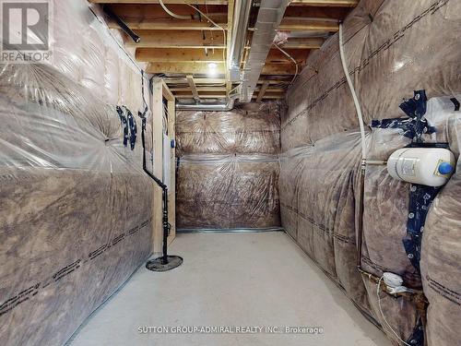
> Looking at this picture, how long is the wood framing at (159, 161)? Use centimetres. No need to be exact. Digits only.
229
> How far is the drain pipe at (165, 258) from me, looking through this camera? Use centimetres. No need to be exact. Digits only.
346
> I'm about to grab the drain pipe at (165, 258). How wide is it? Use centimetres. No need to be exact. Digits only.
4
